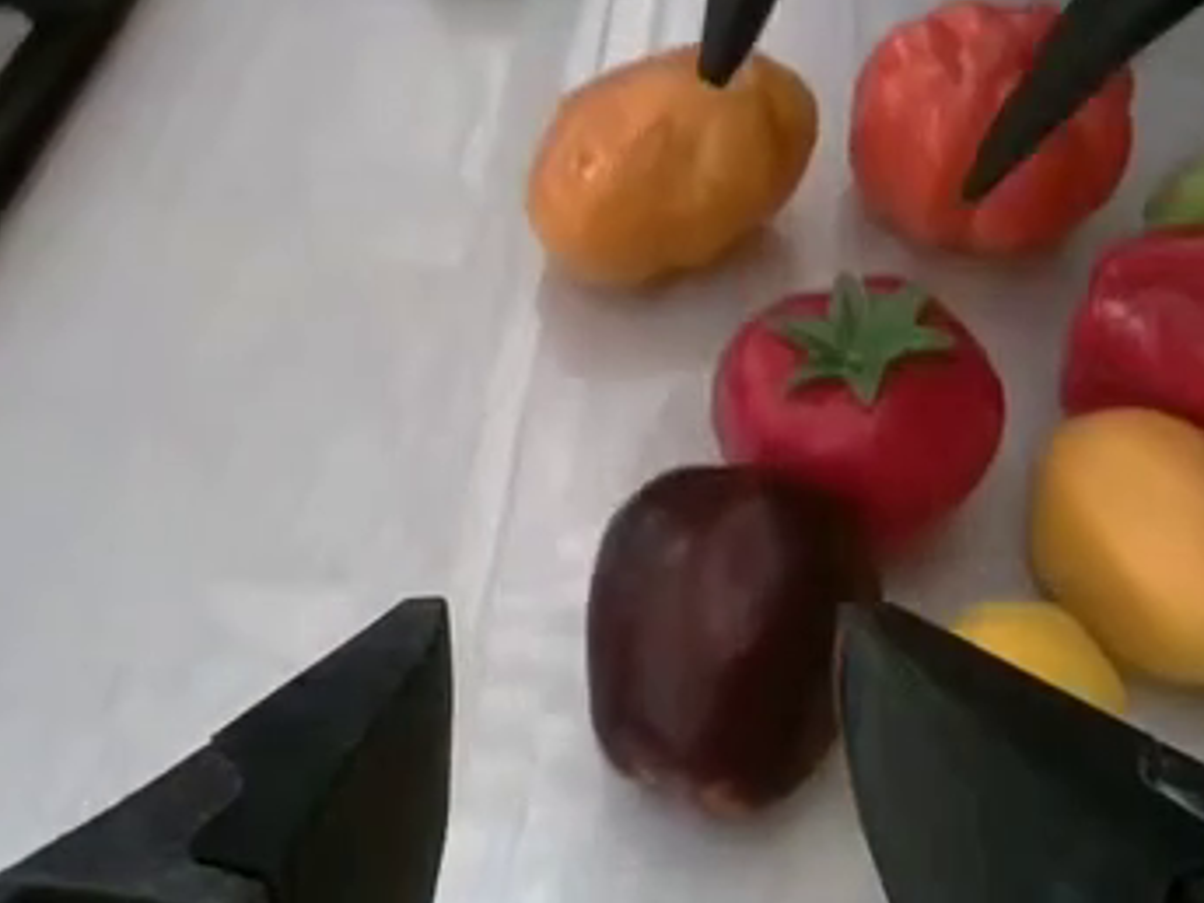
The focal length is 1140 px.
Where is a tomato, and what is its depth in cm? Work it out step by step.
Pixel: (855, 400)
Endpoints: (746, 326), (986, 470)
Size in the image = sqrt((986 - 746)^2 + (470 - 326)^2) = 280 px
Real size ≈ 6.6 cm
Distance from the camera = focal length * real size / size in the image = 1140 * 6.6 / 280 = 26.9 cm
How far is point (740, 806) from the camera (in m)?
0.24
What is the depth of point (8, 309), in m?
0.36
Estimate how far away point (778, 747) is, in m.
0.23
